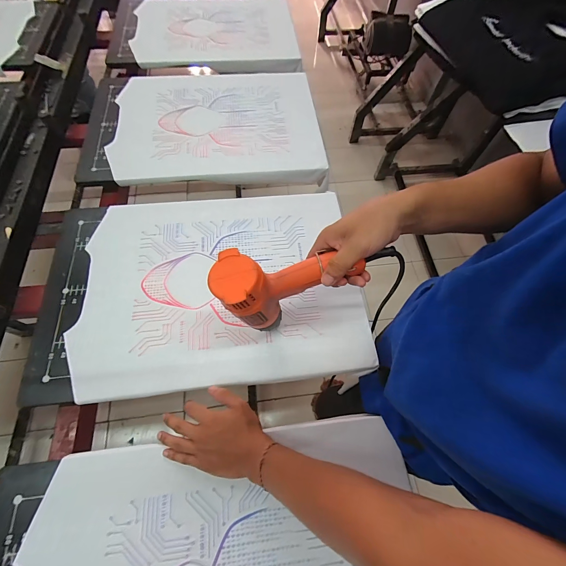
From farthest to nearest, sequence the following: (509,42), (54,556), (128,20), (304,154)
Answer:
(128,20), (509,42), (304,154), (54,556)

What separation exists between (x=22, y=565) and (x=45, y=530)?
0.131 feet

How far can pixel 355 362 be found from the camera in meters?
0.514

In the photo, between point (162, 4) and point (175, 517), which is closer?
point (175, 517)

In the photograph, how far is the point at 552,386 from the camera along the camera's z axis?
19.9 centimetres

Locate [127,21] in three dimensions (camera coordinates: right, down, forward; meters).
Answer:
(-0.553, -0.931, 1.034)

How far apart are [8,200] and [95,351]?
441 mm

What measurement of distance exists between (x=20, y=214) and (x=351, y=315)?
72.7cm

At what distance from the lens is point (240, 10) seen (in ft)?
3.549

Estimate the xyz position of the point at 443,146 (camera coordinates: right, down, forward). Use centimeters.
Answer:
(116.9, -99.1, 210.9)

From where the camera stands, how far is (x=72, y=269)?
0.566m

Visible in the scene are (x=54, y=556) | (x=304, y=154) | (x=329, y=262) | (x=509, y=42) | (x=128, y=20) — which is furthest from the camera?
(x=128, y=20)

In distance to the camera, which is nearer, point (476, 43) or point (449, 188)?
point (449, 188)

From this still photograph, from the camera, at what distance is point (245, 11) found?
1.078 metres

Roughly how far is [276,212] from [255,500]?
0.560 m

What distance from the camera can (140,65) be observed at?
923 mm

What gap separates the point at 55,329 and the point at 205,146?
531mm

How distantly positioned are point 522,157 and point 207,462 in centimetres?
58.6

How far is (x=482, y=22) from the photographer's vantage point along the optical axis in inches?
39.21

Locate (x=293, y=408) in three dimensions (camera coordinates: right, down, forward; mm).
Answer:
(47, 570, 1318)

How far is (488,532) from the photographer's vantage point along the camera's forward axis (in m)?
0.190

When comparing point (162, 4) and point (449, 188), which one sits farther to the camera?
point (162, 4)

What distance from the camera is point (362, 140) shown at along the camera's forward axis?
2241 millimetres
